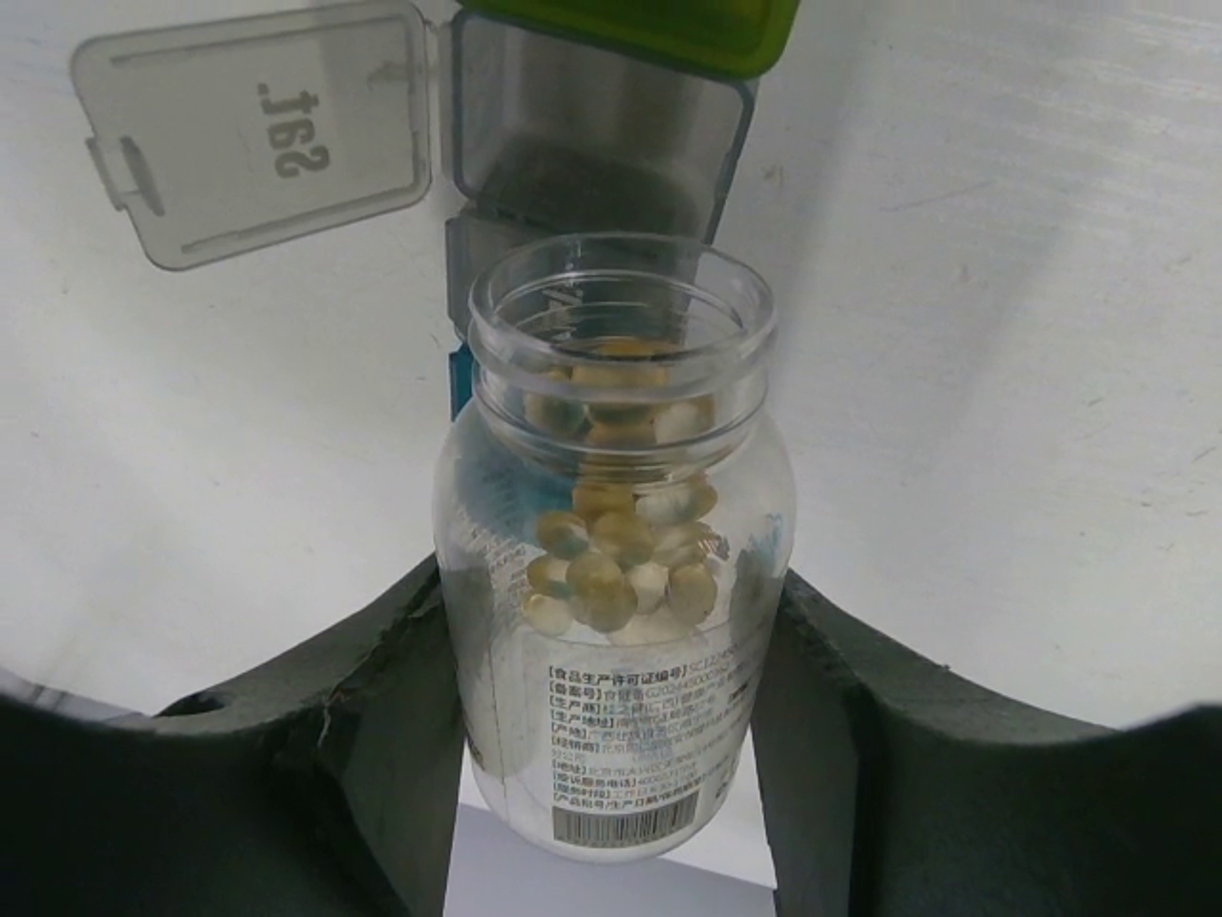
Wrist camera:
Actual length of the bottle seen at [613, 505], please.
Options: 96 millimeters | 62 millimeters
96 millimeters
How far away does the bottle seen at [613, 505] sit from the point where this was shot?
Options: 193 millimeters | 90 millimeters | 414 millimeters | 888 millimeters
90 millimeters
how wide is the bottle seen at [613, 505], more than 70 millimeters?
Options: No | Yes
No
